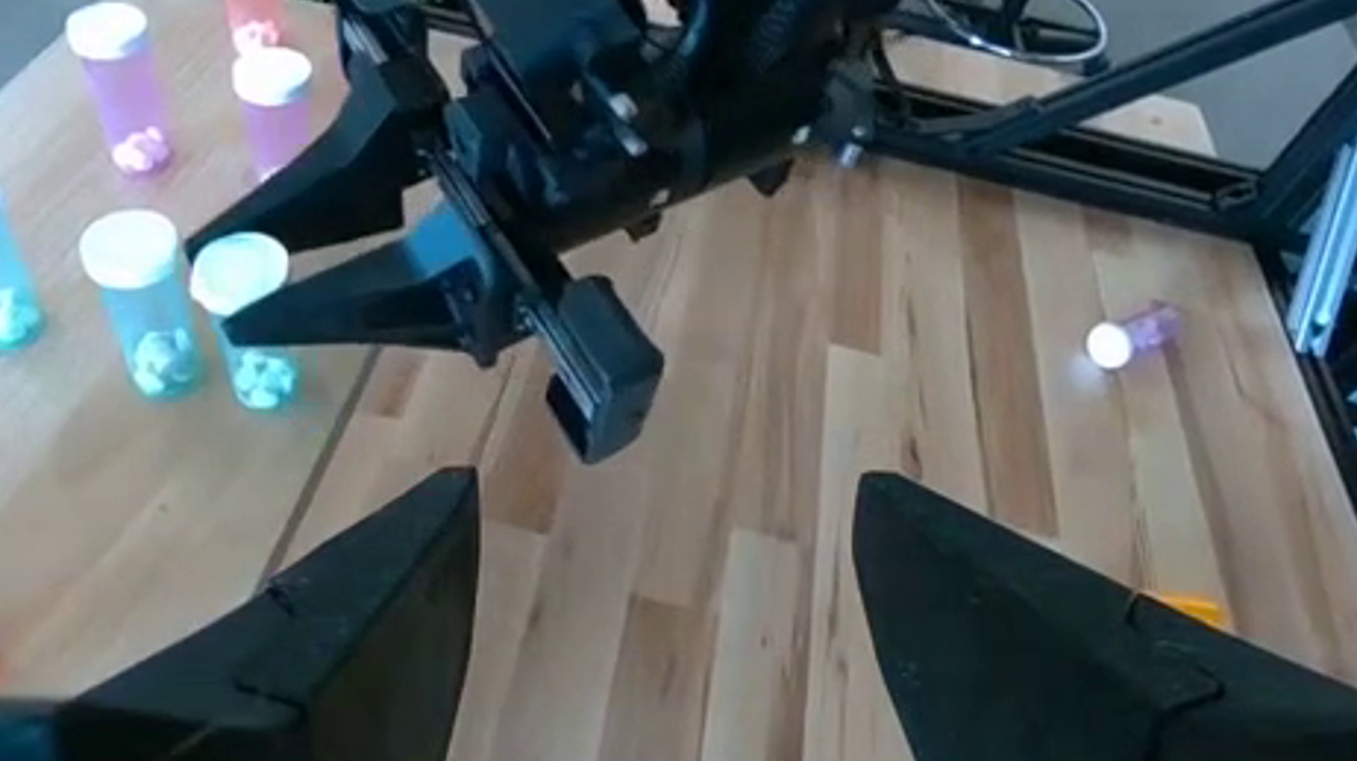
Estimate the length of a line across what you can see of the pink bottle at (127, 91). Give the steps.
Physical size: about 6.7 cm
Edges: (98, 3), (155, 173)
Size in pixels = sqrt((155 - 98)^2 + (173 - 3)^2) = 179 px
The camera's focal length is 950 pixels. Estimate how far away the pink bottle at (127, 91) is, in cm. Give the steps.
Distance = focal length * physical size / size in pixels = 950 * 6.7 / 179 = 35.6 cm
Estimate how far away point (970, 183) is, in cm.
70.8
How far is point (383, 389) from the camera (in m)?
0.513
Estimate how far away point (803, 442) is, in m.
0.529
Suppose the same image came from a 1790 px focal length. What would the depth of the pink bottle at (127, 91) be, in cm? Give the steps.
Distance = focal length * physical size / size in pixels = 1790 * 6.7 / 179 = 67.0 cm
